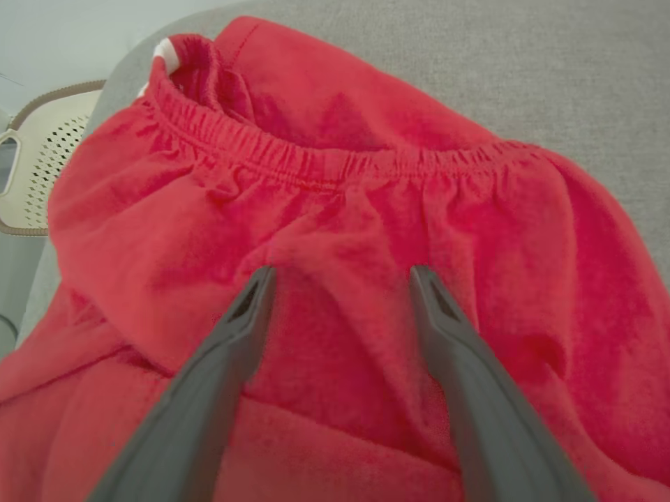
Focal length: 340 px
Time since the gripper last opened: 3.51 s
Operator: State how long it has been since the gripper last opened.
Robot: 3.51 seconds
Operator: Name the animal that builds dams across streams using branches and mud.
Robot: The beaver
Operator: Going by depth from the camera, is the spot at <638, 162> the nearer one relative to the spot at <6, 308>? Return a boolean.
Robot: True
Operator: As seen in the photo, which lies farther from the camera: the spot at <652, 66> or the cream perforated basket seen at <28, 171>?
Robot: The cream perforated basket seen at <28, 171>.
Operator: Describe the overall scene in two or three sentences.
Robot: A crumpled piece of soft clothing lies spread over a grey fabric surface, with the two dark fingers of a gripper reaching in from the bottom. Part of a light-coloured container shows at the left edge, in front of a pale background.
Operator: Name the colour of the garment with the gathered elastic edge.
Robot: The garment is red.
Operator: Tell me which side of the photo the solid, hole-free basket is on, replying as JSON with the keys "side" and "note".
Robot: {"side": "left", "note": "The basket is not hole-free; it is perforated with many small holes."}
